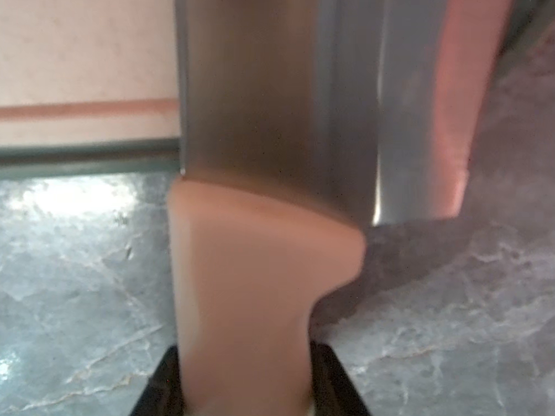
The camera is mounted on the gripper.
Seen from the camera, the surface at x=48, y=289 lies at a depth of 89 mm.
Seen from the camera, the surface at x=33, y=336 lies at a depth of 97 mm.
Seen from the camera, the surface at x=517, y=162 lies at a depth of 82 mm.
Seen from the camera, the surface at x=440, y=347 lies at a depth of 114 mm.
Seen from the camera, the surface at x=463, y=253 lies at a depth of 95 mm.
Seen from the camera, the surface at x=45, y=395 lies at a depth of 110 mm.
